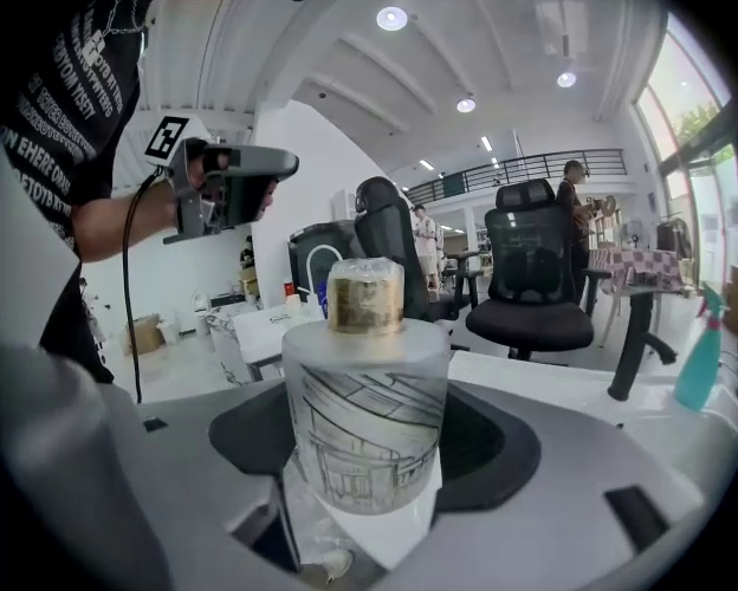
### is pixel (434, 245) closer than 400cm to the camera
Yes

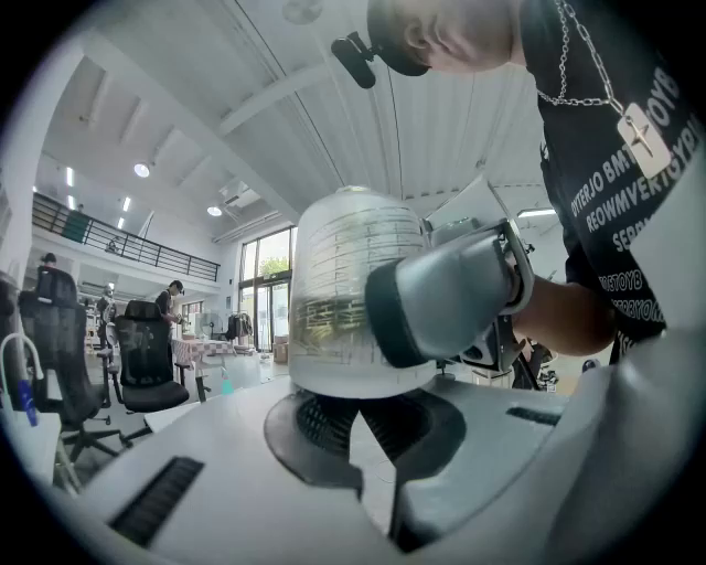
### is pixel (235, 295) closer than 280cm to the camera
No

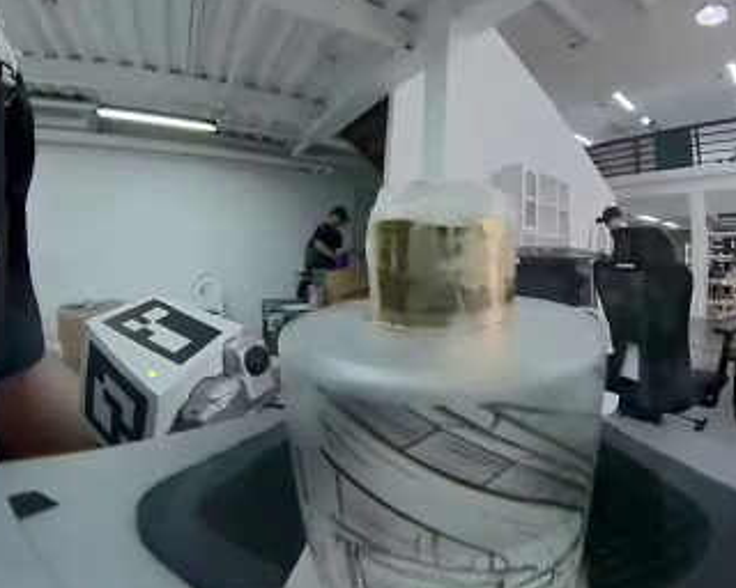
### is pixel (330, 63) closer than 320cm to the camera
Yes

